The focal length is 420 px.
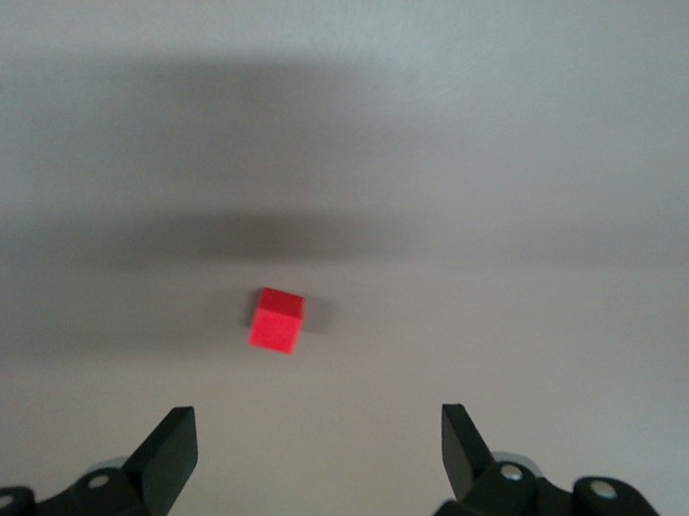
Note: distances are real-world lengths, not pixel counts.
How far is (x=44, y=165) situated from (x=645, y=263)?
0.465 meters

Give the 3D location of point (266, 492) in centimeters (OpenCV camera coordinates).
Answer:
(-8.7, 25.2, 44.6)

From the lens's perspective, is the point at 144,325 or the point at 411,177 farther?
the point at 144,325

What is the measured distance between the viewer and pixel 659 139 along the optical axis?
11.58 inches

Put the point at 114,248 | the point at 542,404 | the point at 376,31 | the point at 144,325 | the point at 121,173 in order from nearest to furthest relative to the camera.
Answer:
the point at 376,31
the point at 121,173
the point at 114,248
the point at 144,325
the point at 542,404

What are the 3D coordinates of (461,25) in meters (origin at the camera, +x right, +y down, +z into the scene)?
(0.072, -0.148, 0.260)

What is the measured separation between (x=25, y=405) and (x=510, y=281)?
453 millimetres

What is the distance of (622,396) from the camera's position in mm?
399

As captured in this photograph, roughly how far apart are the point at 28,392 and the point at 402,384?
0.343 metres

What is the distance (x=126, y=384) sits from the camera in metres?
0.377

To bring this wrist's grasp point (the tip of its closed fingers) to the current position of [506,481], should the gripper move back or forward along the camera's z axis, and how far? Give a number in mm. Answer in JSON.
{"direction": "back", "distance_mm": 64}

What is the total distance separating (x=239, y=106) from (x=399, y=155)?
11.4 centimetres

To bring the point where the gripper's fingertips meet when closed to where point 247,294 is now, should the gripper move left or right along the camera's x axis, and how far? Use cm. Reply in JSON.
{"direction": "left", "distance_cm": 7.1}

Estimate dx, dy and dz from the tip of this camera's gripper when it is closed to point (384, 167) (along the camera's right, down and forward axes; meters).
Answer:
(0.038, -0.126, 0.134)

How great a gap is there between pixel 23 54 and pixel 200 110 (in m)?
0.112

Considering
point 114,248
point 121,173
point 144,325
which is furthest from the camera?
point 144,325

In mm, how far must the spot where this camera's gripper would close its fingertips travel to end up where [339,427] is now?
264

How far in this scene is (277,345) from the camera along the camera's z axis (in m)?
0.324

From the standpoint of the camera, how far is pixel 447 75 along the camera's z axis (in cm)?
27.3

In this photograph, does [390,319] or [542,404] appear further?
[542,404]

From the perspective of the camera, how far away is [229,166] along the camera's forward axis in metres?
0.295

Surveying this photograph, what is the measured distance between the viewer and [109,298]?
13.32 inches

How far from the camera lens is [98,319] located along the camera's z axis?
0.347m

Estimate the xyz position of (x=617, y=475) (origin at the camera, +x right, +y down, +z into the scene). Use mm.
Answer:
(293, 235, 448)

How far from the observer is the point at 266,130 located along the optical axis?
285 mm

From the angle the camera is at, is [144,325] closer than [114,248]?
No
